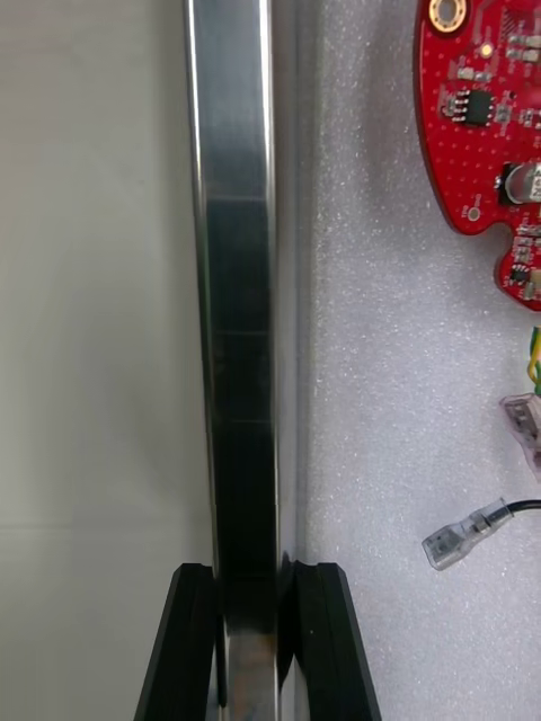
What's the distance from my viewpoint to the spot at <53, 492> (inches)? 4.7 inches
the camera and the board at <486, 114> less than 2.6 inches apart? no
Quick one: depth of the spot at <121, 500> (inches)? 4.8 inches
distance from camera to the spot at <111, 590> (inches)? 5.1 inches
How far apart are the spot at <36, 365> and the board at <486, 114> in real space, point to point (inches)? 4.5 inches
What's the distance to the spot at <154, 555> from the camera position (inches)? 5.0 inches
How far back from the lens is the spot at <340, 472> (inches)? 4.7 inches
